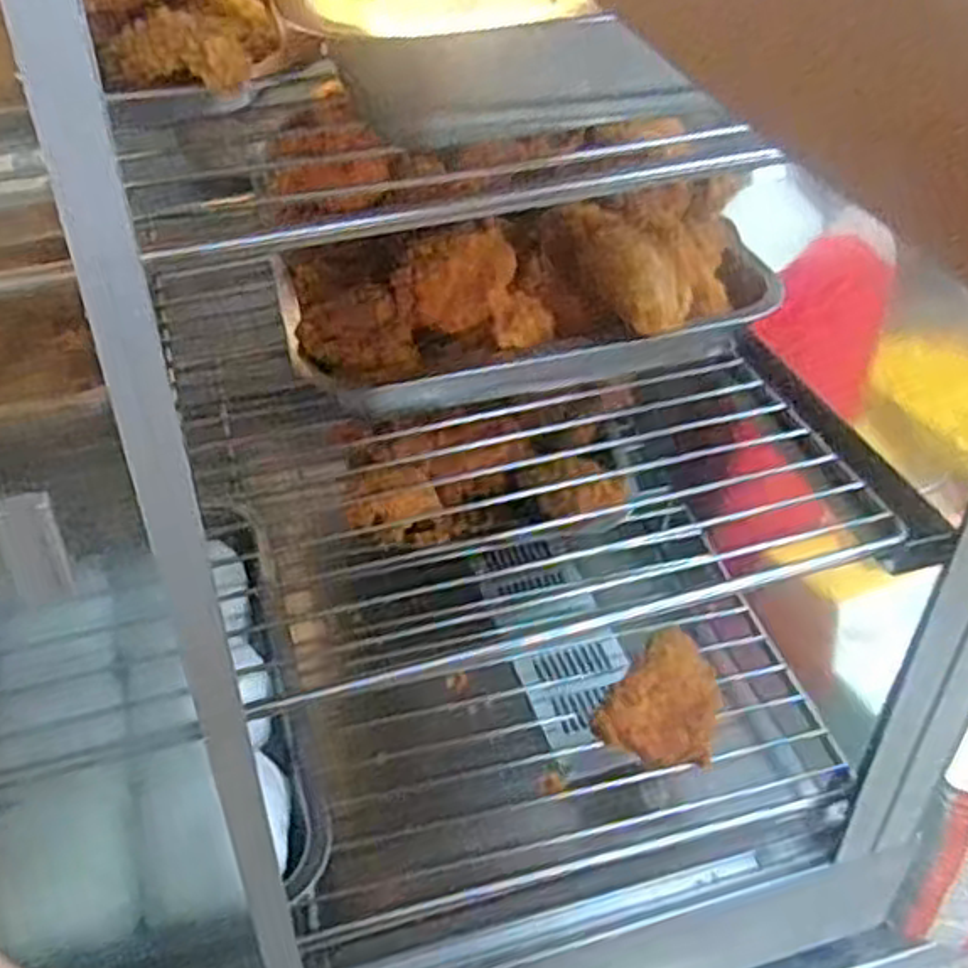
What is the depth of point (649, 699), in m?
0.584
